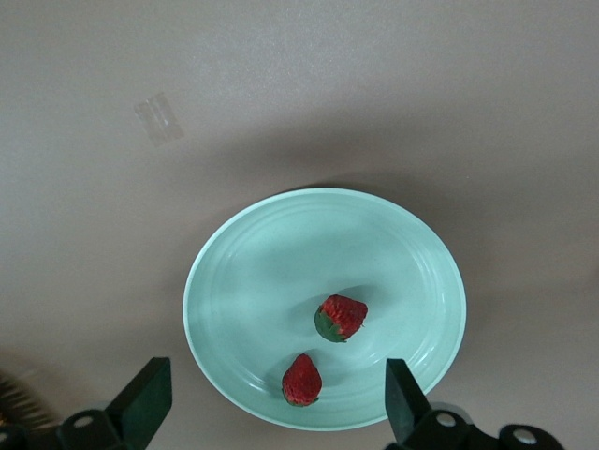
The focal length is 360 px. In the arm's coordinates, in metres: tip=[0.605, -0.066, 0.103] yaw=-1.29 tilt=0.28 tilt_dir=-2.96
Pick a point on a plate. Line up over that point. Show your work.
Plate: pixel (243, 300)
Spot straight below the gripper: (291, 262)
Gap right in the picture ≈ -0.037 m
Gap up in the picture ≈ -0.031 m
Picture right, in the arm's axes = (cos(yaw), sin(yaw)) = (cos(-1.29), sin(-1.29)) = (0.277, -0.961)
Picture up, in the arm's axes = (-sin(yaw), cos(yaw)) = (0.961, 0.277)
Move = gap right * picture right + gap up * picture up = -0.037 * (0.277, -0.961) + (-0.031) * (0.961, 0.277) = (-0.040, 0.027) m
Goal = tip + move = (0.605, -0.066) + (-0.040, 0.027) = (0.565, -0.039) m
Distance to move = sqrt((-0.040)^2 + 0.027^2) = 0.048 m
Lined up already (within 0.02 m)? 0.048 >= 0.02, so no
